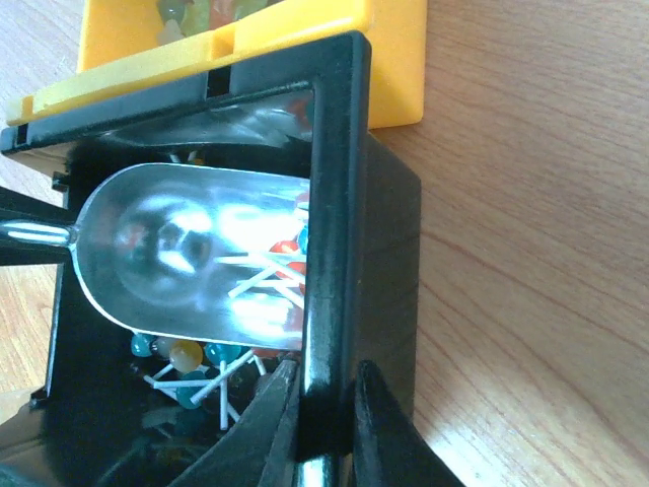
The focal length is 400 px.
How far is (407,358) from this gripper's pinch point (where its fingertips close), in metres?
0.039

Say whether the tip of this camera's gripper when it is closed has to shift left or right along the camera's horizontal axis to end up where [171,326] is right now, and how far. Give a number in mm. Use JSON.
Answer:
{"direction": "left", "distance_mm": 57}

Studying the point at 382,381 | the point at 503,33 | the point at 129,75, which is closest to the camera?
the point at 382,381

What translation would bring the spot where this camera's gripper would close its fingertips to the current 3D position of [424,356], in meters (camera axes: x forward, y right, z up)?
(0.043, 0.033, -0.006)

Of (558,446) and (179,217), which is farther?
(179,217)

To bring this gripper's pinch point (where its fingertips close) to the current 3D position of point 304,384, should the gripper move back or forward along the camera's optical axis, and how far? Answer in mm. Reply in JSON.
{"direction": "back", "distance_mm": 21}

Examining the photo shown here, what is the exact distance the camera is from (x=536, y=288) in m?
0.122

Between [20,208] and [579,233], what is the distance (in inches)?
7.10

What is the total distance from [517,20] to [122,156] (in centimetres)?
14.3

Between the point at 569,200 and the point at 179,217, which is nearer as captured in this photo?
the point at 569,200

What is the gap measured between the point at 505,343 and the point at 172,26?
0.216 meters

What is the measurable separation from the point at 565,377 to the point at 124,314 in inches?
5.68

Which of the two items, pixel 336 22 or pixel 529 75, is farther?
pixel 529 75

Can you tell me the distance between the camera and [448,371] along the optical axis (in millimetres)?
133

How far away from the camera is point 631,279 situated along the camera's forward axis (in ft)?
0.362

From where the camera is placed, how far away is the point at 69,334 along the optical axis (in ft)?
0.581

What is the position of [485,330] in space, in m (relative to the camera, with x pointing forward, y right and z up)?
(0.129, 0.052, -0.028)

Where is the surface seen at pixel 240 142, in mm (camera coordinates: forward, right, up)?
(115, -24, 29)

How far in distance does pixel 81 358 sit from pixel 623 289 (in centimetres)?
21.1

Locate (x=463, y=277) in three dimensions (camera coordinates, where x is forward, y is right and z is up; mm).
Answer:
(134, 47, -12)

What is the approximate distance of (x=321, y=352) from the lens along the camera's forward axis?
72 mm

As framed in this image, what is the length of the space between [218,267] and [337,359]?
87 millimetres

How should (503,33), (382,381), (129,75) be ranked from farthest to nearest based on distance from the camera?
(503,33) → (129,75) → (382,381)

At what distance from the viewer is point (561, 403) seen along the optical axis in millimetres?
116

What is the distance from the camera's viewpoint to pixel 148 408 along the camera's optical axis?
6.58 inches

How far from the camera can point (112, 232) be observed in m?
0.144

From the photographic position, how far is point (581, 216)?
0.387ft
